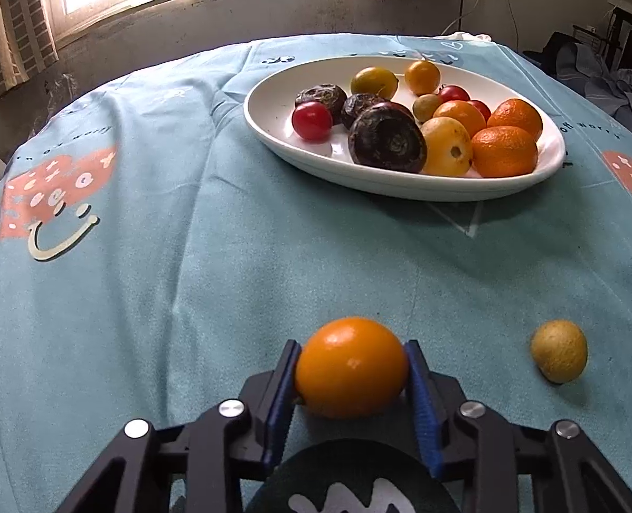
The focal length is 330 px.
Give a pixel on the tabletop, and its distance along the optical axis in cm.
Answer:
[192, 274], 15.6 cm

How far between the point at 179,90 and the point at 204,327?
1.046 ft

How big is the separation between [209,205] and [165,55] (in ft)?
3.178

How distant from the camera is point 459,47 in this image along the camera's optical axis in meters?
0.465

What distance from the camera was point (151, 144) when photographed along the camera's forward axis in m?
0.239

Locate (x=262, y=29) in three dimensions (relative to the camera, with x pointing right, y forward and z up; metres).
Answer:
(-0.188, 0.828, 0.708)

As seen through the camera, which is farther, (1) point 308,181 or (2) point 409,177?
(1) point 308,181

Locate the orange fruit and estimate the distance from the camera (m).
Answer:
(352, 366), 0.093 m

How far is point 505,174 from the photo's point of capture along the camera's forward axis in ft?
0.533

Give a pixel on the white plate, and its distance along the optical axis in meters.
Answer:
(298, 152), 0.164 meters

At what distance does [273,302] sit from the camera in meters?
0.144

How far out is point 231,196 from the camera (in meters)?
0.194

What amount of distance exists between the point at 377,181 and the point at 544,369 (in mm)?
116

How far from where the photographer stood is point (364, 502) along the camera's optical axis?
0.086 m

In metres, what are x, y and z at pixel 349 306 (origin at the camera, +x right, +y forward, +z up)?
(0.014, 0.140, -0.022)

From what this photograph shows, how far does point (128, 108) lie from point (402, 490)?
39.7 cm

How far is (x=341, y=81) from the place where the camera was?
0.297 m

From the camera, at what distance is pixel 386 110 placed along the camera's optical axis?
157 millimetres

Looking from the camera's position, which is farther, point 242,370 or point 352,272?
point 352,272

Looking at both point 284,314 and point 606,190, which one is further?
point 606,190
